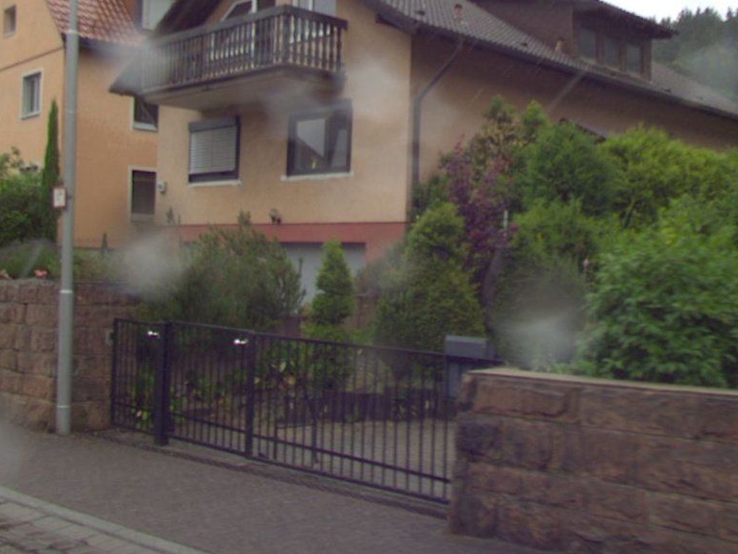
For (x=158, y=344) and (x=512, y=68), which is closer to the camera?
(x=158, y=344)

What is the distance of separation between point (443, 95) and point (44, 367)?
10230 mm

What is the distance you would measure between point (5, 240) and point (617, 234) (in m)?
16.2

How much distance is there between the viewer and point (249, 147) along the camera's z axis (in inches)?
811

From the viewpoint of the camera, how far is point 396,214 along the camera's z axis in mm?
17271

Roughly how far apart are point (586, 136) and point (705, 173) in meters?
2.72

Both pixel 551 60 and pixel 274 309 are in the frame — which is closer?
pixel 274 309

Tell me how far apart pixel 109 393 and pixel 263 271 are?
7.21 feet

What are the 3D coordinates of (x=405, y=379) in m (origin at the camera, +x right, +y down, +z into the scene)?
(0.40, 1.06, 10.30)

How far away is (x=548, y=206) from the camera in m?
13.4

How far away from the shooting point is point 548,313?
10.5m

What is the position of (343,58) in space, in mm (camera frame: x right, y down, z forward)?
(-492, -4090, 18345)

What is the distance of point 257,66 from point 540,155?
601cm

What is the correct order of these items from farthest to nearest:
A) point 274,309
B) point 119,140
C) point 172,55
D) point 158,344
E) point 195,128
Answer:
point 119,140
point 195,128
point 172,55
point 274,309
point 158,344

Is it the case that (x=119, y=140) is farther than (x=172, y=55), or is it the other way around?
(x=119, y=140)

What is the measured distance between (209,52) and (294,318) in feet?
30.0

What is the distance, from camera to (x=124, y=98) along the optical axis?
28.9 meters

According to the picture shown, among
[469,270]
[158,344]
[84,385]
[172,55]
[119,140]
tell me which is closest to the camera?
[158,344]

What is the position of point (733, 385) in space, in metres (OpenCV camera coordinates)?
(2.01, 0.58, 5.27)

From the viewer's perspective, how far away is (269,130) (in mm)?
20085

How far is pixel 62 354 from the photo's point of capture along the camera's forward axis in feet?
30.4

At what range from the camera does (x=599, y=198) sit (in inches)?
573

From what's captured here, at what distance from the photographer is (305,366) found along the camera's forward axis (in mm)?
11227
